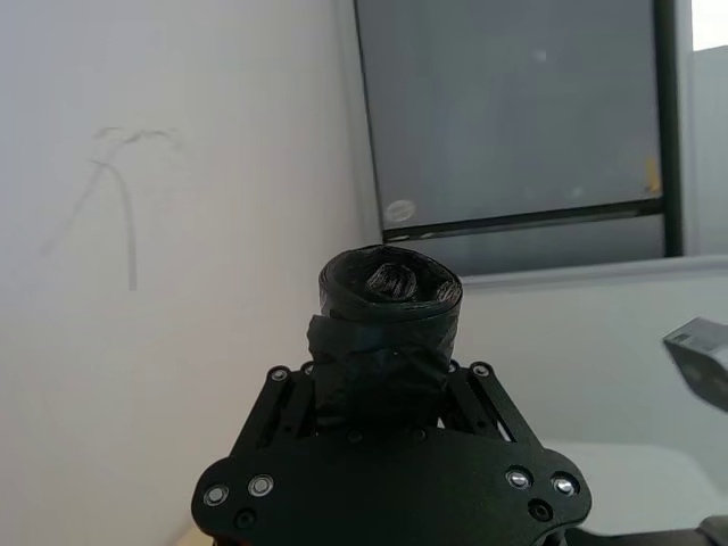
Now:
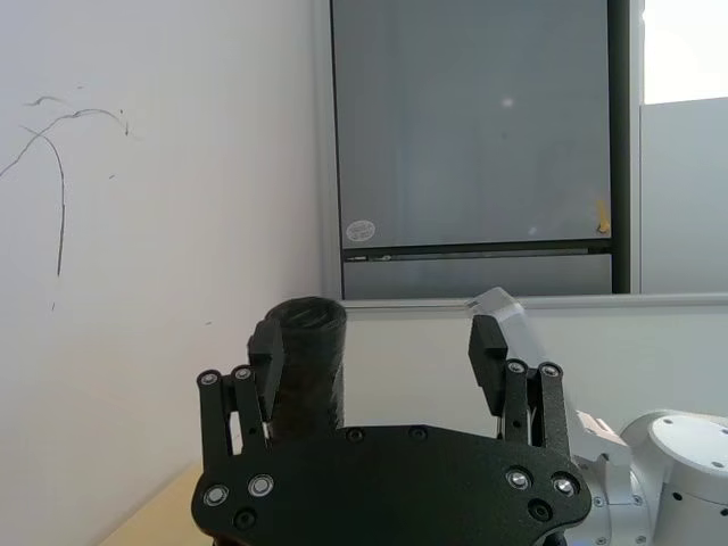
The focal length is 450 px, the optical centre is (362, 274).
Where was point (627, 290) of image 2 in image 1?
[681, 251]
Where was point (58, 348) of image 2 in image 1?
[141, 355]
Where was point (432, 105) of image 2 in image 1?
[464, 76]
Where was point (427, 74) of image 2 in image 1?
[456, 45]
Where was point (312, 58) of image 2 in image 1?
[338, 42]
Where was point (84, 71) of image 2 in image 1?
[136, 96]
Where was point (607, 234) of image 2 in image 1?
[658, 194]
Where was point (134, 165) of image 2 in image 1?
[187, 178]
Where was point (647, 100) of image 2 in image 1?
[697, 46]
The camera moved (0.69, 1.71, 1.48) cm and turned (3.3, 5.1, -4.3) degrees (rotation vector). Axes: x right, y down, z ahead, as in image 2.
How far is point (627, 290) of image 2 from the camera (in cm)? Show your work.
Match in image 1: (681, 251)
Lens distortion: small
With the camera's turn undone = (681, 251) rotated by (-3.3, -5.1, 4.3) degrees = (624, 299)
Parallax in y = 299 - 290 = 9 px, too small to triangulate
Depth ≈ 91.1 cm
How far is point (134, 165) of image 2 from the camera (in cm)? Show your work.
Match in image 1: (187, 178)
Lens distortion: small
With the camera's turn undone = (187, 178) rotated by (-3.3, -5.1, 4.3) degrees = (149, 187)
Parallax in y = 187 - 165 = 22 px
Pixels from centre = 187 - 274 = -87 px
Depth = (focal length × move down - pixels from centre × move ahead) / parallax = (450 × 1.71 - (-87) × 1.48) / 22 = (769.5 - (-128.76)) / 22 = 898.26 / 22 = 40.8 cm
